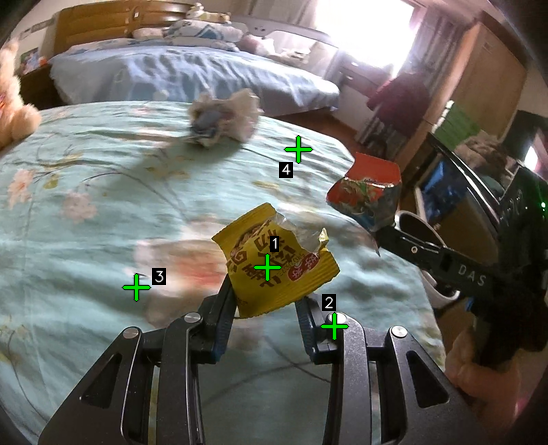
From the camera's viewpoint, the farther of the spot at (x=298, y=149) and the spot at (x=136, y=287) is the spot at (x=298, y=149).
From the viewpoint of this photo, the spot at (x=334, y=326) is 7.3 cm away.
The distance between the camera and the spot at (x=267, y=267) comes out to 9.9 cm.
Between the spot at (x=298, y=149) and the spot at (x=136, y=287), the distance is 28.7 cm.
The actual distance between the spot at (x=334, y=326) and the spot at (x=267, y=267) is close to 4.2 cm.
